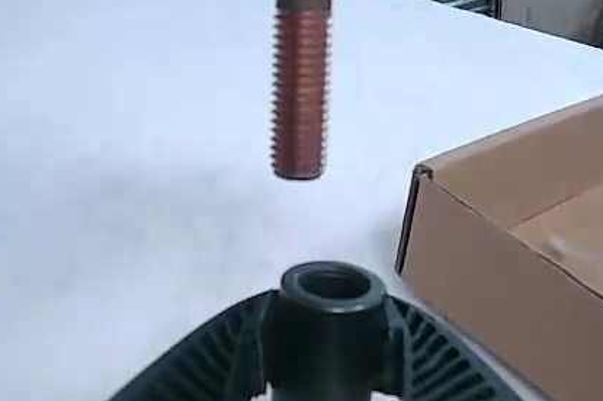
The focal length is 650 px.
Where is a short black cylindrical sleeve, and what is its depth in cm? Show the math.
Position in the image: (323, 363)
Opposite edges: (266, 369), (382, 369)
Apparent size = 382 − 266 = 116 px
Actual size ≈ 2.1 cm
Depth = focal length × actual size / apparent size = 650 × 2.1 / 116 = 11.8 cm
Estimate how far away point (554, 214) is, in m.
0.251
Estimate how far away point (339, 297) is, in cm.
12.6
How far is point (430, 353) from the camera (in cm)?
11.1
